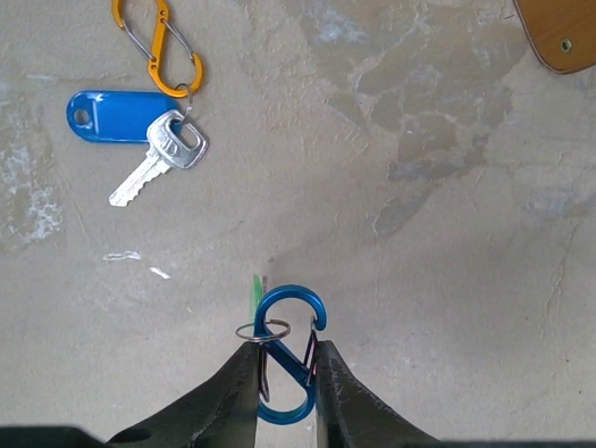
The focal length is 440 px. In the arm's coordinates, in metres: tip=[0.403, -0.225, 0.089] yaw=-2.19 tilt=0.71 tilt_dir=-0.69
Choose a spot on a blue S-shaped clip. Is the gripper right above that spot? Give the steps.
Blue S-shaped clip: at (291, 313)
Where the gripper would land: (289, 351)
Offset right in the image: about 0.003 m
Offset up in the image: about -0.002 m
Image right, in the arm's axes = (cos(yaw), sin(yaw)) = (cos(-2.19), sin(-2.19)) = (-0.580, -0.814)
Image up, in the arm's axes = (-sin(yaw), cos(yaw)) = (0.814, -0.580)
Move = offset right * image right + offset up * image up = 0.003 * (-0.580, -0.814) + (-0.002) * (0.814, -0.580) = (-0.003, -0.001) m
Goal = tip + move = (0.403, -0.225) + (-0.003, -0.001) = (0.400, -0.226) m
Length of the move = sqrt((-0.003)^2 + (-0.001)^2) = 0.003 m
Lined up (within 0.02 m)? 0.003 < 0.02, so yes
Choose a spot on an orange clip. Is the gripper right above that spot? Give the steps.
Orange clip: at (157, 46)
Where the gripper would land: (289, 351)
Offset right in the image: about -0.055 m
Offset up in the image: about 0.118 m
Image right, in the arm's axes = (cos(yaw), sin(yaw)) = (cos(-2.19), sin(-2.19)) = (-0.580, -0.814)
Image up, in the arm's axes = (-sin(yaw), cos(yaw)) = (0.814, -0.580)
Move = offset right * image right + offset up * image up = -0.055 * (-0.580, -0.814) + 0.118 * (0.814, -0.580) = (0.128, -0.024) m
Goal = tip + move = (0.403, -0.225) + (0.128, -0.024) = (0.531, -0.249) m
Length of the move = sqrt(0.128^2 + (-0.024)^2) = 0.130 m
Lined up (within 0.02 m)? 0.130 >= 0.02, so no
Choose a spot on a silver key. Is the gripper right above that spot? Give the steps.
Silver key: at (160, 159)
Where the gripper would land: (289, 351)
Offset right in the image: about -0.056 m
Offset up in the image: about 0.070 m
Image right, in the arm's axes = (cos(yaw), sin(yaw)) = (cos(-2.19), sin(-2.19)) = (-0.580, -0.814)
Image up, in the arm's axes = (-sin(yaw), cos(yaw)) = (0.814, -0.580)
Move = offset right * image right + offset up * image up = -0.056 * (-0.580, -0.814) + 0.070 * (0.814, -0.580) = (0.089, 0.005) m
Goal = tip + move = (0.403, -0.225) + (0.089, 0.005) = (0.492, -0.220) m
Length of the move = sqrt(0.089^2 + 0.005^2) = 0.089 m
Lined up (within 0.02 m)? 0.089 >= 0.02, so no
